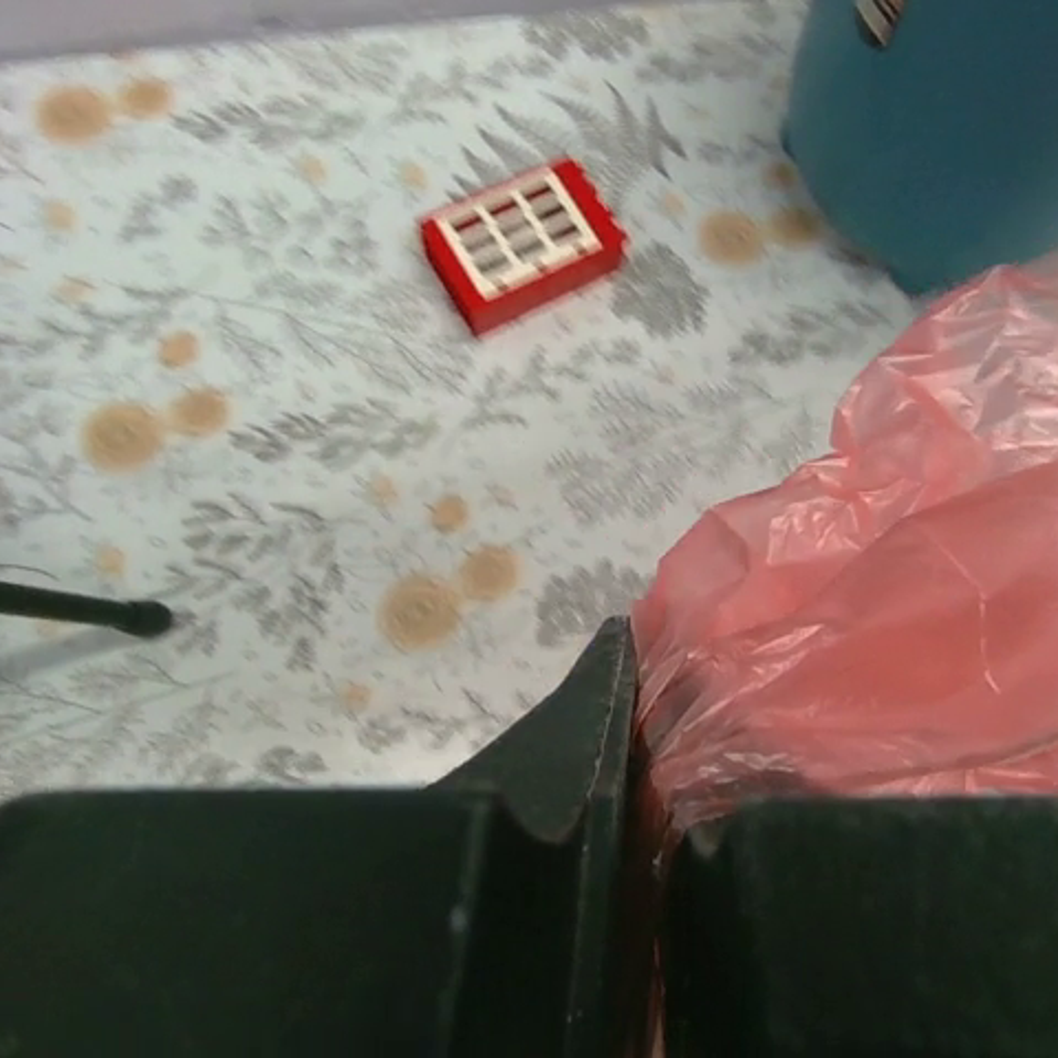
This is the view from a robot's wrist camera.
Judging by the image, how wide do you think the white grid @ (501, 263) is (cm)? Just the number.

7.3

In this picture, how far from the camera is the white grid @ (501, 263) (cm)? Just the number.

46.6

